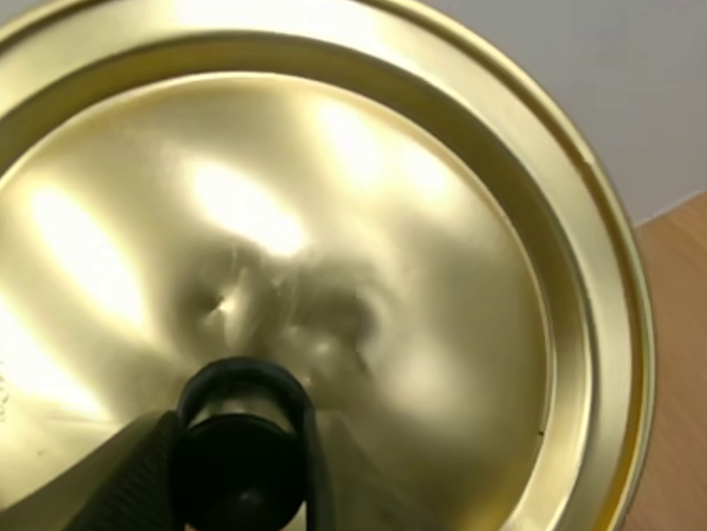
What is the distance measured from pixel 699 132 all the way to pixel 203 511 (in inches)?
16.16

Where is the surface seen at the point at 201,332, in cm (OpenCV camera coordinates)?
(-3.4, 1.5, 14.3)

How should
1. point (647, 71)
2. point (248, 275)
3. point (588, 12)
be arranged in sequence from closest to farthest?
point (248, 275)
point (588, 12)
point (647, 71)

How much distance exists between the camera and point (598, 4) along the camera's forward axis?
0.944 feet

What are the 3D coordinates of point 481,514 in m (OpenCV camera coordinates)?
(0.029, 0.057, 0.150)

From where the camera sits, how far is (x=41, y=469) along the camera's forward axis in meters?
0.141

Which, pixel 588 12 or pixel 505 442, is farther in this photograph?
pixel 588 12

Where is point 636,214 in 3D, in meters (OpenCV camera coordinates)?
(0.201, -0.036, 0.479)

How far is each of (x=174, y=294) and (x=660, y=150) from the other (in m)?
0.365

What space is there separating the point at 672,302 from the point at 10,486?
0.433 metres

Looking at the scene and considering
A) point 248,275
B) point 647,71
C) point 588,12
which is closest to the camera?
point 248,275

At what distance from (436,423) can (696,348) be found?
1.173 feet

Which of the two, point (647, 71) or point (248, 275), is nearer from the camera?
point (248, 275)

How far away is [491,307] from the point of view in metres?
0.149

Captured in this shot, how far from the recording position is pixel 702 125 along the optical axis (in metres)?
0.415

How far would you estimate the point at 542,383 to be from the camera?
151 mm

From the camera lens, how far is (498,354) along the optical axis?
0.150 metres

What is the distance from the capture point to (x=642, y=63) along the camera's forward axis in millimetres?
337

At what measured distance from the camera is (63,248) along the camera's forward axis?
0.458 ft

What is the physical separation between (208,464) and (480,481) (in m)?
0.067

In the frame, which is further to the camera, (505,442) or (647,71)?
(647,71)

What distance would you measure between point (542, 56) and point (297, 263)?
8.03 inches

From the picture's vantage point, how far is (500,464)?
150mm
